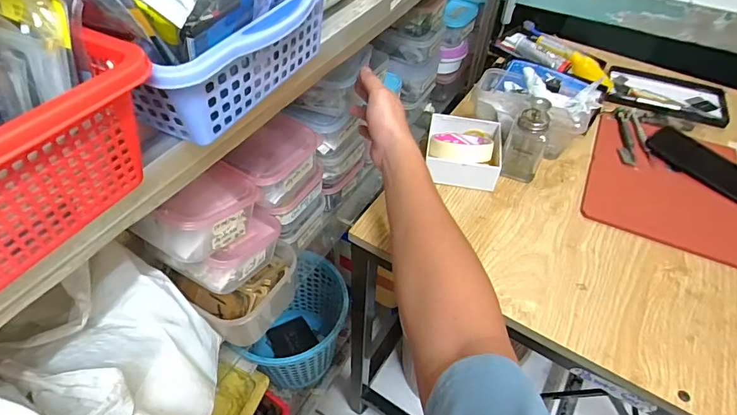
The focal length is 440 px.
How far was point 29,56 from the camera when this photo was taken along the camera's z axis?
9.51 inches

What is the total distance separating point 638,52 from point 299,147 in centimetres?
94.4

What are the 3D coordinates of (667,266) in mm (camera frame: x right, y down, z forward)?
(354, 70, 516)

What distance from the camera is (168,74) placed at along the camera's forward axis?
0.258 m

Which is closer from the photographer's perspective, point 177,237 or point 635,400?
point 635,400

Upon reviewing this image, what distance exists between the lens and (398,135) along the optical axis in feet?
1.640

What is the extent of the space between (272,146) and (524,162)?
14.02 inches

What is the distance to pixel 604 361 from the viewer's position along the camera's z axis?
0.450m

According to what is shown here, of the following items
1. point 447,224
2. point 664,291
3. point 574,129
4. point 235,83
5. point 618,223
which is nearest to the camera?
point 235,83

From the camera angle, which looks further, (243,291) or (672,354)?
(243,291)

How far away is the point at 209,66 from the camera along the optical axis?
272mm

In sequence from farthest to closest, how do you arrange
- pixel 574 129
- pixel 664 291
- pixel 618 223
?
pixel 618 223, pixel 574 129, pixel 664 291

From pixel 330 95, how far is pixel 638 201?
19.02 inches

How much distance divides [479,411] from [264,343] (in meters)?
0.855

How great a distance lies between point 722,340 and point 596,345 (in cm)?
12.8

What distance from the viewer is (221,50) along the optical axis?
277 mm

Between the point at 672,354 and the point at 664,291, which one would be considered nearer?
the point at 672,354

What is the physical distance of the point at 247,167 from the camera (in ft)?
2.020

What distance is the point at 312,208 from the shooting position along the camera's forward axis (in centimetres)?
72.2

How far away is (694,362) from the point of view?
44.0 centimetres

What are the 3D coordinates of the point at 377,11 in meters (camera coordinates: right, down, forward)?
(0.011, -0.219, 0.488)

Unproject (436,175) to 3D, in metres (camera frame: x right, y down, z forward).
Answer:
(0.093, -0.043, 0.596)

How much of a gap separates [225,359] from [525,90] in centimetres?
69.8
